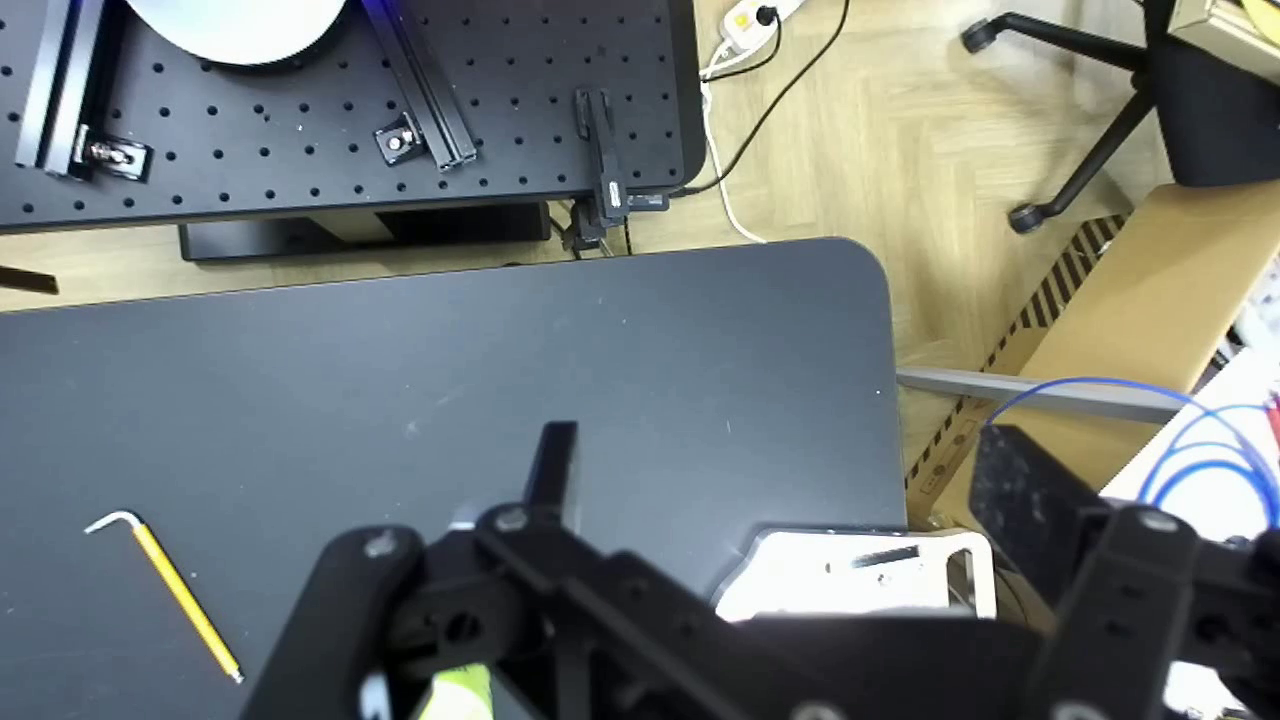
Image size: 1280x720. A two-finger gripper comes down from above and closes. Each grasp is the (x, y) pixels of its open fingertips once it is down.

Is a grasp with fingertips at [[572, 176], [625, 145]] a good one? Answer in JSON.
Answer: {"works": true}

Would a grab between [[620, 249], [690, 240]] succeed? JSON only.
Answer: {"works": false, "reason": "misses"}

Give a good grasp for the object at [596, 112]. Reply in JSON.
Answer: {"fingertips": [[576, 161], [623, 156]]}

